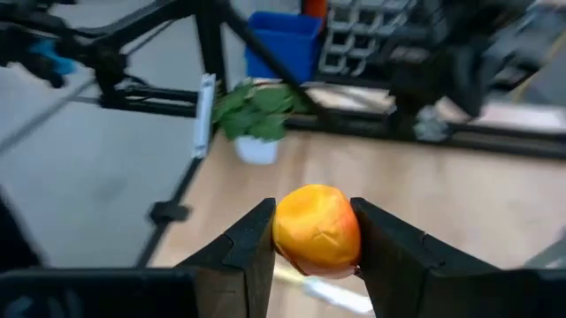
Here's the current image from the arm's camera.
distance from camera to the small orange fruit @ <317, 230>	86 millimeters
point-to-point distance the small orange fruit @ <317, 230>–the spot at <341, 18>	2278 millimeters
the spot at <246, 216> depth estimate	87 millimeters
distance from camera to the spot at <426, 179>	494 millimeters
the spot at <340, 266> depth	88 millimeters
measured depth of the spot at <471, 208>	454 millimeters
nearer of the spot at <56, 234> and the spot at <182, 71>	The spot at <56, 234>
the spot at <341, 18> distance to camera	2069 millimeters
